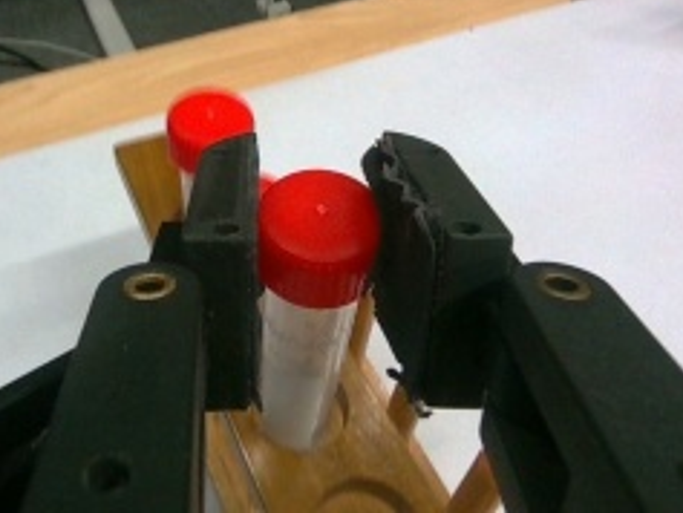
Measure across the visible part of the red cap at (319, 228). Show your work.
Actual size: about 2.3 cm
Edge pixels: (319, 171), (319, 306)
Size in pixels = 306 - 171 = 135 px
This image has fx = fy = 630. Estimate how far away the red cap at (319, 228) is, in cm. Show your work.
Depth = focal length * actual size / size in pixels = 630 * 2.3 / 135 = 10.7 cm
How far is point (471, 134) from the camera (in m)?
0.348
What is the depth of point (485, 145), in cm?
34.2
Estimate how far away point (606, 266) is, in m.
0.284
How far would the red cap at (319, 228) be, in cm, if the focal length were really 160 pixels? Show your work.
Depth = focal length * actual size / size in pixels = 160 * 2.3 / 135 = 2.7 cm
